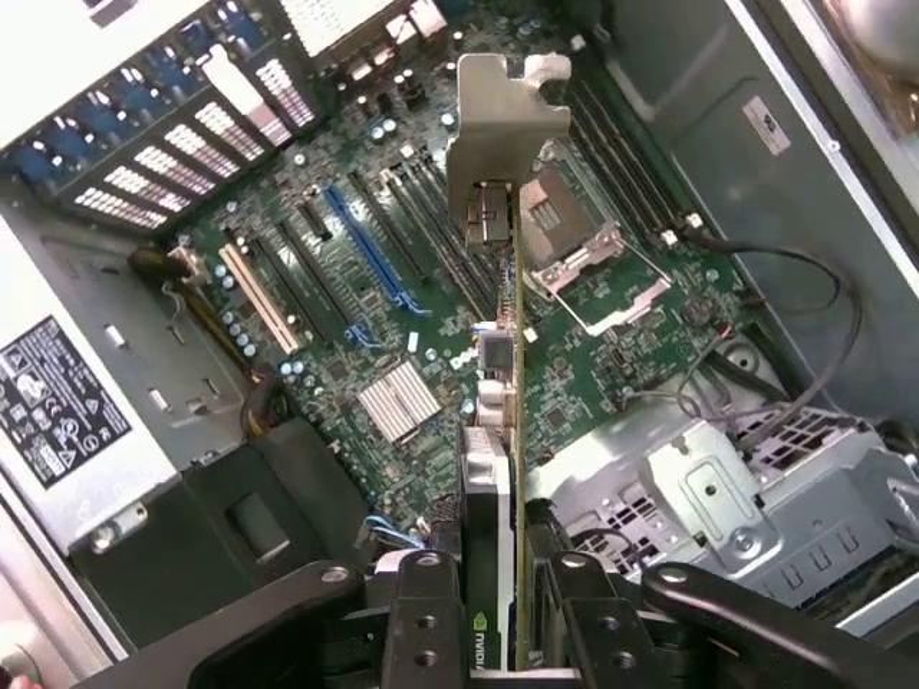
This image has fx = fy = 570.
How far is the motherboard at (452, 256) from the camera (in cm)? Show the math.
True span ≈ 29.5 cm
Edges: (338, 85), (574, 439)
Span in the image = sqrt((574 - 338)^2 + (439 - 85)^2) = 425 px
Distance = focal length * true span / span in the image = 570 * 29.5 / 425 = 39.6 cm
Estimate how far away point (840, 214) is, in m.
0.271
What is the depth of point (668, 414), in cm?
40.6
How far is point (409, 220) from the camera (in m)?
0.394
